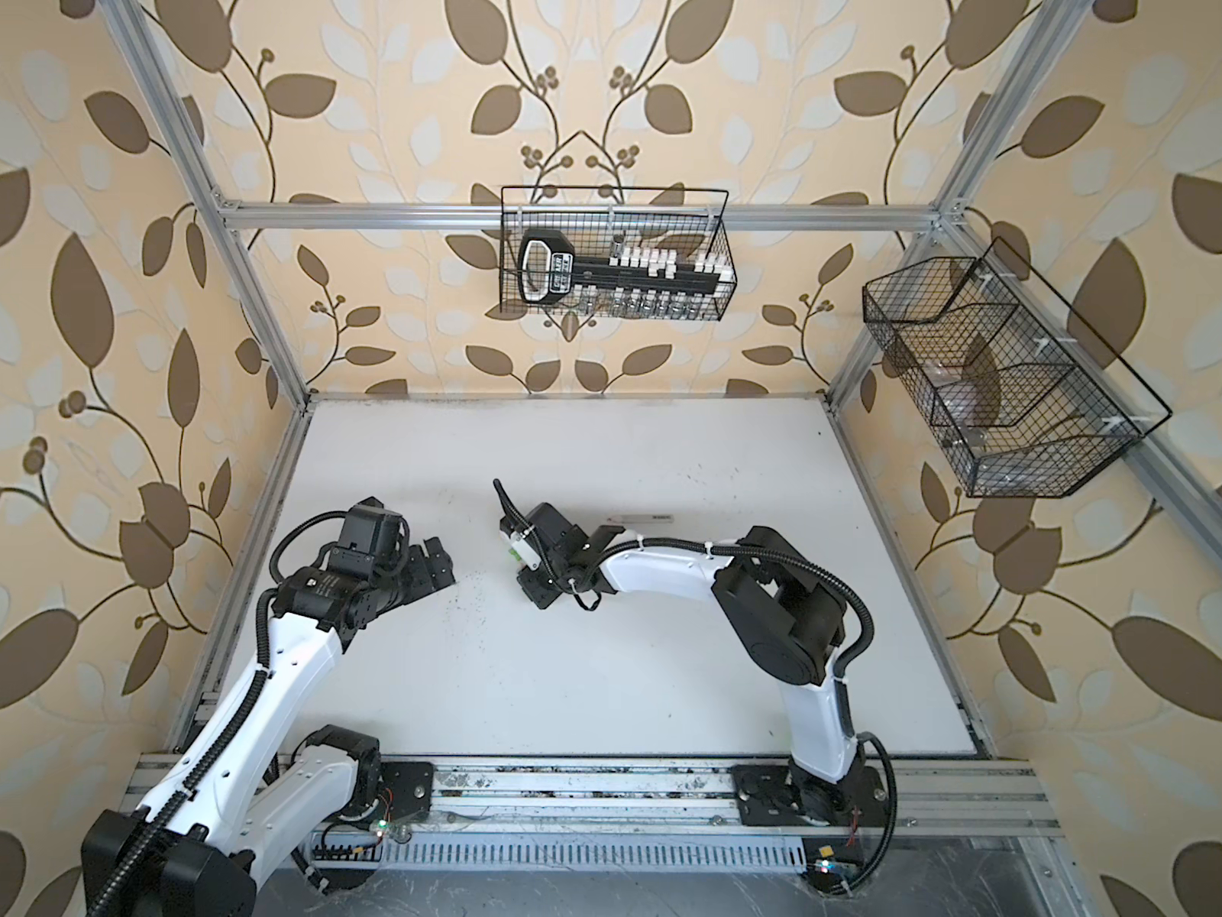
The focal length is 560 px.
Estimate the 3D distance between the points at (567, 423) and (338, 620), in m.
0.811
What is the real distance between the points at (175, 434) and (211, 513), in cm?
15.7
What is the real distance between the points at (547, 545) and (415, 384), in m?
0.639
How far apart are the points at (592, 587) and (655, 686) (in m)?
0.259
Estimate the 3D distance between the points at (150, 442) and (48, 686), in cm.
32.8
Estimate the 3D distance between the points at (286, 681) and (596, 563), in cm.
34.8
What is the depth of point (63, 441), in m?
0.670
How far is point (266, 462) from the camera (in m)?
1.194
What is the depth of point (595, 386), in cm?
126.3
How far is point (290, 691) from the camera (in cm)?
48.0
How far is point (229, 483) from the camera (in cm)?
102.9
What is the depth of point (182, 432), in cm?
88.8
